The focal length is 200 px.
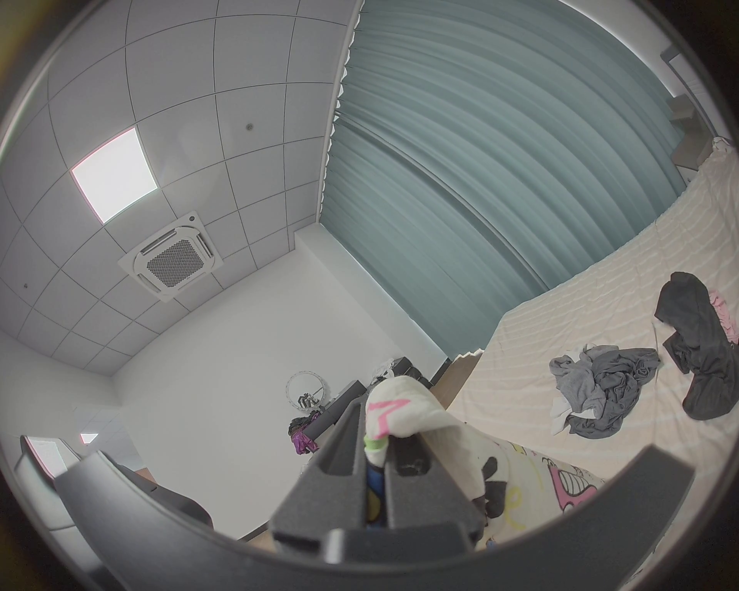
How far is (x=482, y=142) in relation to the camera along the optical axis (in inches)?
39.97

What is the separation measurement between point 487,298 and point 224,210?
2.77 m

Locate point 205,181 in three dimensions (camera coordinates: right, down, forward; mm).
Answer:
(-1470, -1028, 1315)

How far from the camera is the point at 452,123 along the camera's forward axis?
105.7 centimetres

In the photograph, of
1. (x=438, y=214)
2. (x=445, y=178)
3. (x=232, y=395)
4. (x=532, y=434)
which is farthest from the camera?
(x=232, y=395)

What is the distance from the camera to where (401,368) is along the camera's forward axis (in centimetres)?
241.5

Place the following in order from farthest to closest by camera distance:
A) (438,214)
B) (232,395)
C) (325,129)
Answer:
(232,395) > (325,129) > (438,214)

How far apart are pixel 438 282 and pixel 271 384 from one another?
2.33 m

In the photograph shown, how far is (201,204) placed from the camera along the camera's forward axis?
1451 millimetres

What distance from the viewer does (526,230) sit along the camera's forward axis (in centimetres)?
113.8

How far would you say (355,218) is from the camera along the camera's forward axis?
240.4cm

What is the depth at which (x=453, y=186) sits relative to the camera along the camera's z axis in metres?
1.35

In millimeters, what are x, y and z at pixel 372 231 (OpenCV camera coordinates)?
(39, -769, 2330)

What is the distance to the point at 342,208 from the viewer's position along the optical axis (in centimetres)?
247.8

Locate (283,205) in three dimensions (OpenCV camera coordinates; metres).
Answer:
(-1.094, -1.156, 2.304)

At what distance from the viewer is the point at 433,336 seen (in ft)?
8.56

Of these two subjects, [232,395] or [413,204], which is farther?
[232,395]

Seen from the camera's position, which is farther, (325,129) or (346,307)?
(346,307)

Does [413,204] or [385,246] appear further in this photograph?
[385,246]

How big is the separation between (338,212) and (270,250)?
1.18m

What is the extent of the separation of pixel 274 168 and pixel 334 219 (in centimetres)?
112.0

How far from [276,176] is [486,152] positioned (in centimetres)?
202.5

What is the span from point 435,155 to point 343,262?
1.87m
